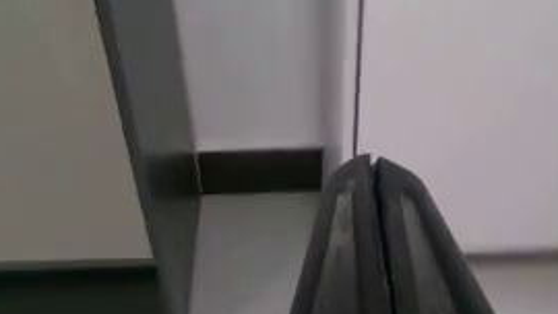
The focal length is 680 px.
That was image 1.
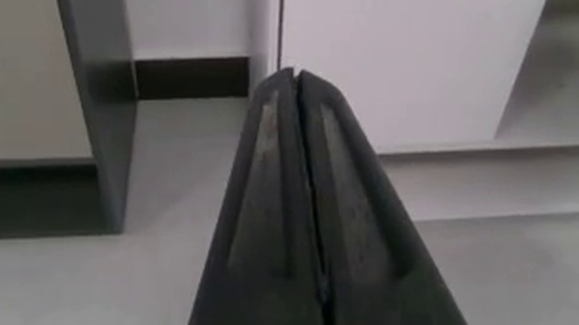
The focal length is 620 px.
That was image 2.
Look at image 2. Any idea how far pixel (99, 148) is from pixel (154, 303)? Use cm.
18.5 centimeters.
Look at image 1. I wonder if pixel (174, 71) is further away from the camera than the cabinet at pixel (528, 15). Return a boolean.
True
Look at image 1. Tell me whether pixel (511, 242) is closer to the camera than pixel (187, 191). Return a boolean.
True
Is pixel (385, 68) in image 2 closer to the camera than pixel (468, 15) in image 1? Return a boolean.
False
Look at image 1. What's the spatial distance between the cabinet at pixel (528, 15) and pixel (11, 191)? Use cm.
45.9 centimeters.
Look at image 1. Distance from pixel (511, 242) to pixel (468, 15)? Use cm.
25.7 centimeters.
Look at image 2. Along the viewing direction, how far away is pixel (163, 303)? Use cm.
69.3 centimeters.
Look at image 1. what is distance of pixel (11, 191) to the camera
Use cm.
61.2 centimeters.
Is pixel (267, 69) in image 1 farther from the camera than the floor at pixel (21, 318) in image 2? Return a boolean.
True
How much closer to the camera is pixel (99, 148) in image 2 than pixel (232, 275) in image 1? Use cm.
18.9 centimeters.
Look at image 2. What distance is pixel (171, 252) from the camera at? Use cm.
74.0 centimeters.
